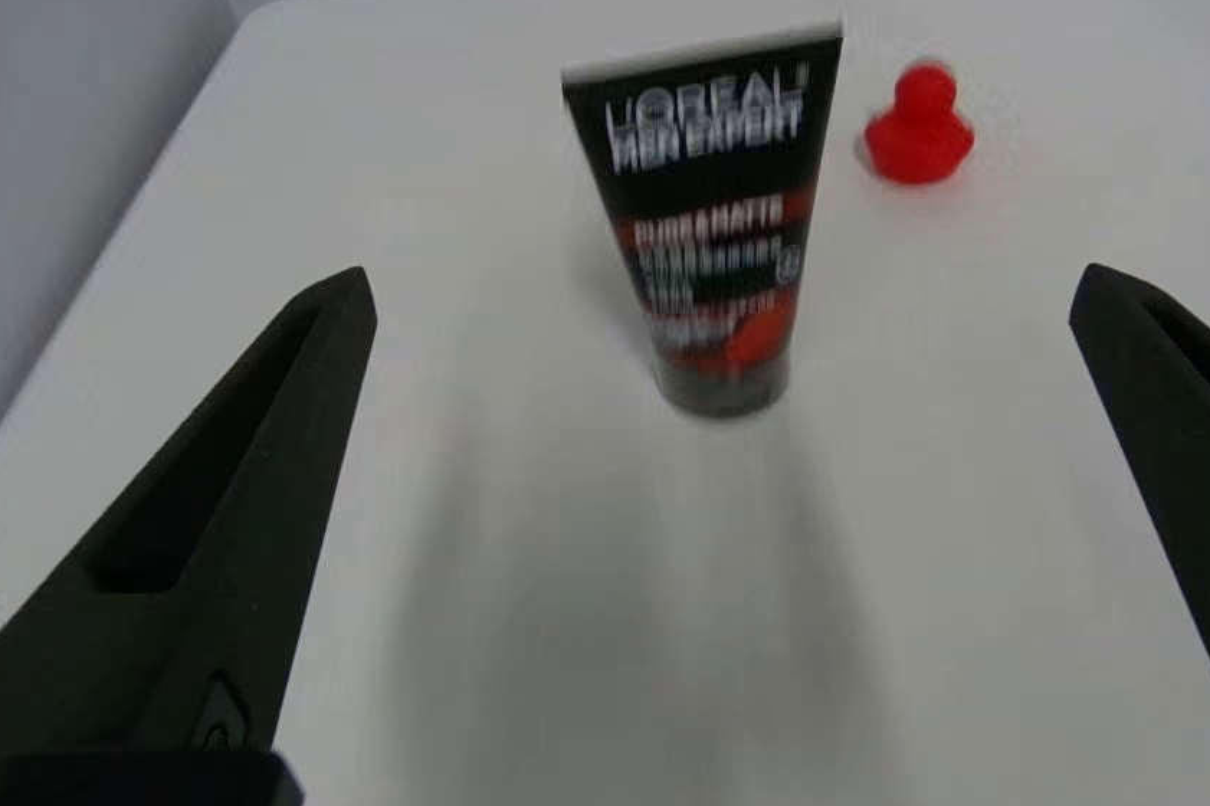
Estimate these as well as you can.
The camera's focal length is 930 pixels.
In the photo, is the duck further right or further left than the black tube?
Right
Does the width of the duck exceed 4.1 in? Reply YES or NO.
NO
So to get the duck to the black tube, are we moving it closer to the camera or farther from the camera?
Closer
